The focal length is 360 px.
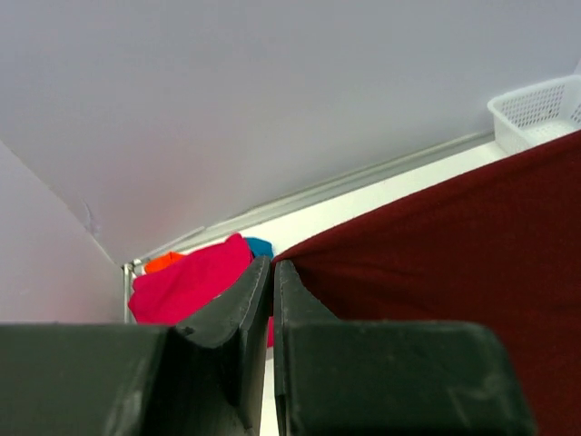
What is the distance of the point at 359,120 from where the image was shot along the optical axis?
77.3 centimetres

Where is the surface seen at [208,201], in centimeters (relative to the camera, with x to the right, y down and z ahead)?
(-17.6, -5.0, 79.7)

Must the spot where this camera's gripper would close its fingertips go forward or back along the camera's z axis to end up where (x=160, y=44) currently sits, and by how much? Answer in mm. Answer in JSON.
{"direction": "forward", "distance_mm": 387}

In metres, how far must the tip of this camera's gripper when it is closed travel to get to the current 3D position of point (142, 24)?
0.515

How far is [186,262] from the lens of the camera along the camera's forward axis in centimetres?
68.3

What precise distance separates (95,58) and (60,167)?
213mm

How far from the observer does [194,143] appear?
682mm

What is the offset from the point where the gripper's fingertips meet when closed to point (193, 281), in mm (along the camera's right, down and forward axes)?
(-168, 90, 513)

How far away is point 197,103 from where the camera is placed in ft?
2.045

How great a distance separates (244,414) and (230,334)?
2.2 centimetres

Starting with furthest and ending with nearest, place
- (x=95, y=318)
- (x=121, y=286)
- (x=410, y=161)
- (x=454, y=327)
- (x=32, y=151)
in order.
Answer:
(x=410, y=161) → (x=121, y=286) → (x=95, y=318) → (x=32, y=151) → (x=454, y=327)

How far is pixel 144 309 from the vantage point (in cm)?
64.3

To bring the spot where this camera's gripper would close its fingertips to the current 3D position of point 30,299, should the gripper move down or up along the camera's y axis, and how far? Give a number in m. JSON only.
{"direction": "down", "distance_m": 0.091}

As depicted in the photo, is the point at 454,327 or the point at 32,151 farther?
the point at 32,151

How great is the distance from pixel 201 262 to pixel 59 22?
42.8cm

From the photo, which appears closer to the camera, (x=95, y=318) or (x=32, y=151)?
(x=32, y=151)

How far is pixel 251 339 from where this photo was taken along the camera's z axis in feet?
0.283

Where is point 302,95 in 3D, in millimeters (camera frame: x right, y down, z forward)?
(31, -246, 683)

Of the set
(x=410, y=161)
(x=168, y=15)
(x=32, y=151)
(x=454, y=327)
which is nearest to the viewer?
(x=454, y=327)

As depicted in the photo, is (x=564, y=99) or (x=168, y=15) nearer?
(x=168, y=15)

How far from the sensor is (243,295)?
99 millimetres

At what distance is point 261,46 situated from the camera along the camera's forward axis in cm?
58.9

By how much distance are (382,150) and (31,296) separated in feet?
2.478

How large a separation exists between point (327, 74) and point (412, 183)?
336 millimetres

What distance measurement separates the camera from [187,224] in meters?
0.829

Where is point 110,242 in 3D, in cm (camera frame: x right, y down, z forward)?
(-39.3, 4.1, 78.6)

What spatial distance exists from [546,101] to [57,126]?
1069 mm
